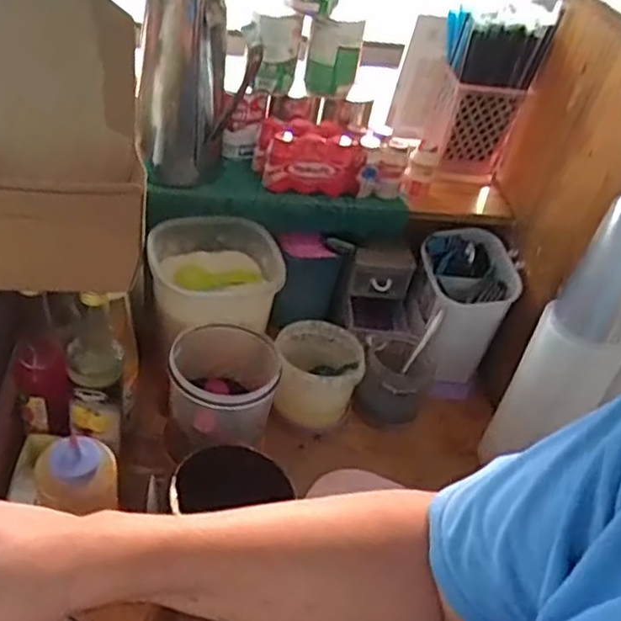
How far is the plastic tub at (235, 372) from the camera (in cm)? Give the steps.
Edge pixels: (224, 324), (224, 443)
True size ≈ 13.7 cm
Size in pixels = 443 − 324 = 119 px
Focal length ≈ 670 px
Depth = focal length × true size / size in pixels = 670 × 13.7 / 119 = 77.1 cm
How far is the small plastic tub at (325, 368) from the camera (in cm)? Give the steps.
Edge pixels: (319, 320), (319, 431)
True size ≈ 14.5 cm
Size in pixels = 431 − 320 = 111 px
Depth = focal length × true size / size in pixels = 670 × 14.5 / 111 = 87.5 cm
